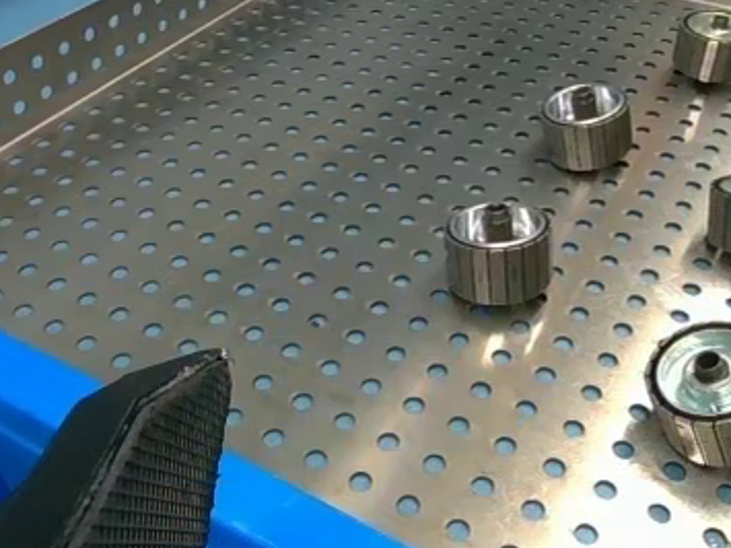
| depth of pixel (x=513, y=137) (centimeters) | 34.3 |
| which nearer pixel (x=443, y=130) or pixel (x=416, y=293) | pixel (x=416, y=293) |
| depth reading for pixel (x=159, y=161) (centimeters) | 33.7 |
